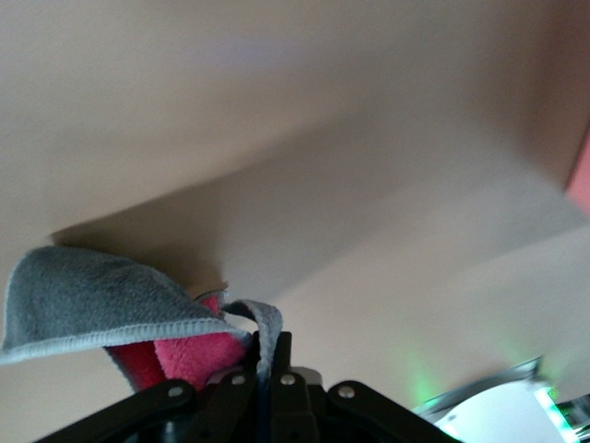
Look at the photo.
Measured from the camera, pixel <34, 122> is 16.3 centimetres away.
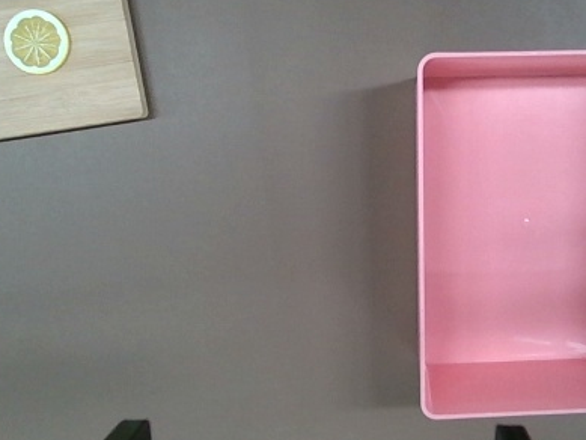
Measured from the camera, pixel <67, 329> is 63.9 centimetres away.
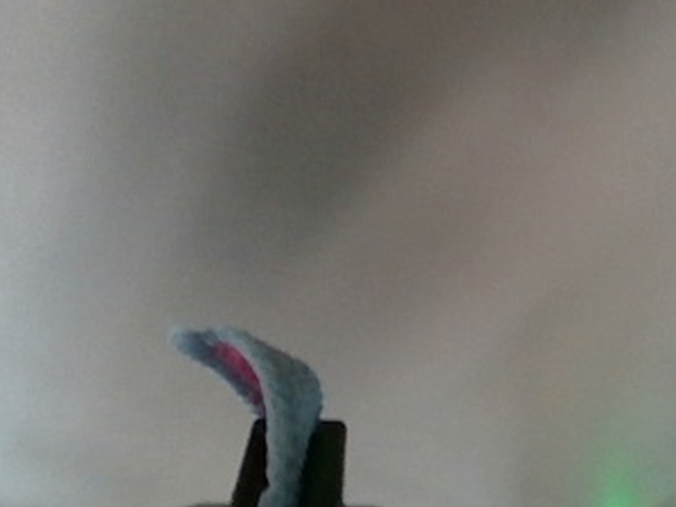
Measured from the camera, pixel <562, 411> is 62.2 centimetres away.
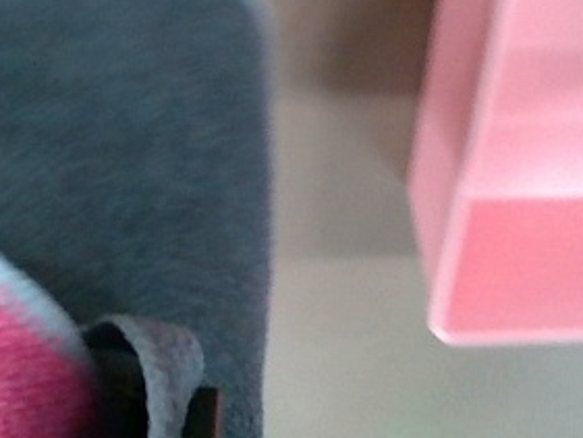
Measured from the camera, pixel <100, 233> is 19.6 centimetres away.
